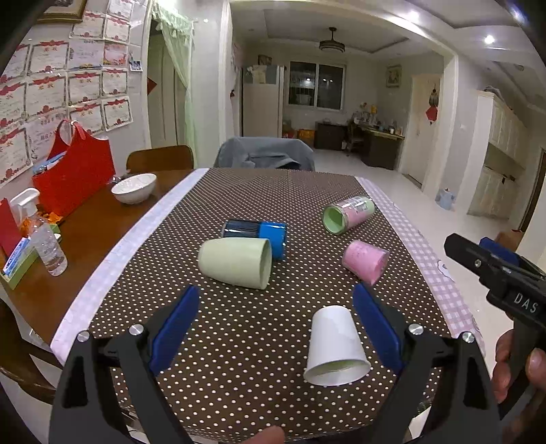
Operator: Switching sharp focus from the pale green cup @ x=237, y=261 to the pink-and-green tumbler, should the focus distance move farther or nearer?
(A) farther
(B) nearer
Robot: A
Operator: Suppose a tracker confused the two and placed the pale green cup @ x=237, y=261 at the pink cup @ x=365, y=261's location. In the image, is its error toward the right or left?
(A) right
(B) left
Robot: A
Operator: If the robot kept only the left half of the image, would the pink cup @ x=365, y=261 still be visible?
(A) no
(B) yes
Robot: A
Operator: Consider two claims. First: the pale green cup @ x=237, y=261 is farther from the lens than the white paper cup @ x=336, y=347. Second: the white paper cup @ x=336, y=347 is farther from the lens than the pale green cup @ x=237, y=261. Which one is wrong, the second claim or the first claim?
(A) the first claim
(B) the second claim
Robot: B
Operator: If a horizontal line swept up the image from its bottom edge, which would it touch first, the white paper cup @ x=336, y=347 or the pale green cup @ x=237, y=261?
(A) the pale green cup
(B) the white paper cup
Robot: B
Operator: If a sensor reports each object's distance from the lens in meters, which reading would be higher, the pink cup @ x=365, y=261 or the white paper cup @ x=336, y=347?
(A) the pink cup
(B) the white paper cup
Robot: A
